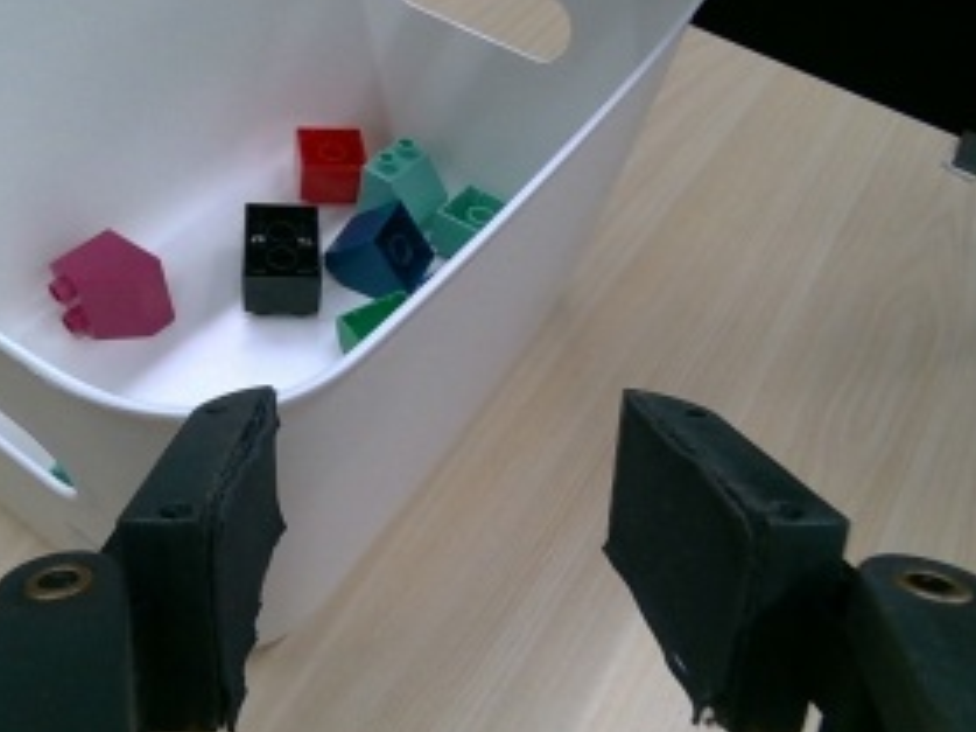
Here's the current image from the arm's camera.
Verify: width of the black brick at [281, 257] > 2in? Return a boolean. False
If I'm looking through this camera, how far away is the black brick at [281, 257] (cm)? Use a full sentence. The z-distance from the camera to the black brick at [281, 257] is 31.7cm.
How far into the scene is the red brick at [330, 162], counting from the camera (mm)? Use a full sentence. Relative to the camera, the red brick at [330, 162] sits at a depth of 354mm.
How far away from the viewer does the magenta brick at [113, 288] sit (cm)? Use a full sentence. Along the camera's viewing axis, the magenta brick at [113, 288] is 28.9cm out.
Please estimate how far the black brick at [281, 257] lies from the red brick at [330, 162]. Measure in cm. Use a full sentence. The estimated distance from the red brick at [330, 162] to the black brick at [281, 257] is 6.6cm.
